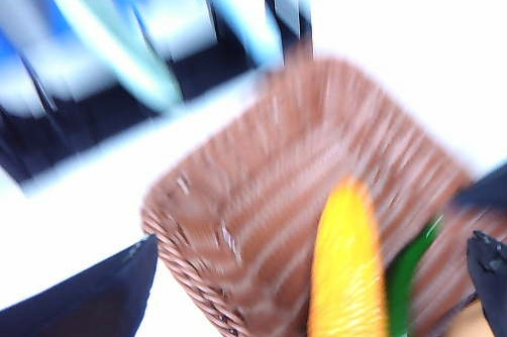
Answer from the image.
depth reading for the basket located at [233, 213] - 40.6 cm.
the basket sideways correction - 7.2 cm to the left.
